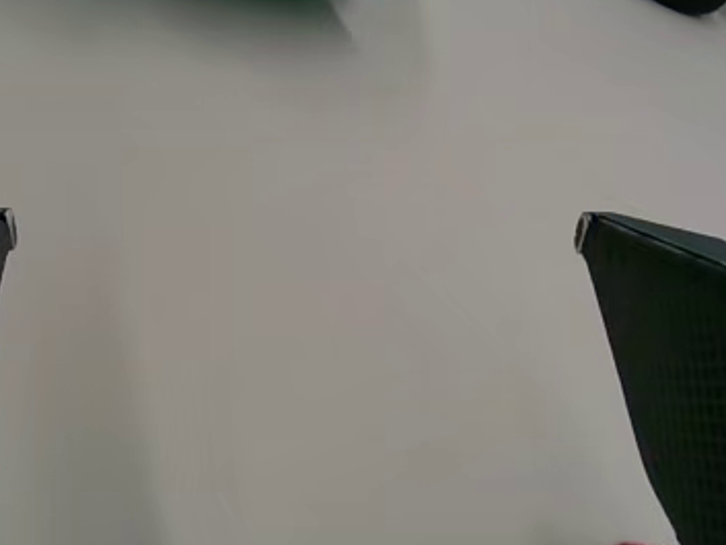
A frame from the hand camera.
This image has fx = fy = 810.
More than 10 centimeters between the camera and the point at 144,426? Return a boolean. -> True
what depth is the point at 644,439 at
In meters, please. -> 0.092 meters
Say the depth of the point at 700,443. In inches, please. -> 3.2 inches
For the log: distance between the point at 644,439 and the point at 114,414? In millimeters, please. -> 125 millimeters
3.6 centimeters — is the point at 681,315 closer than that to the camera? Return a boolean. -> False
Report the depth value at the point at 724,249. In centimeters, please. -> 8.4 centimeters
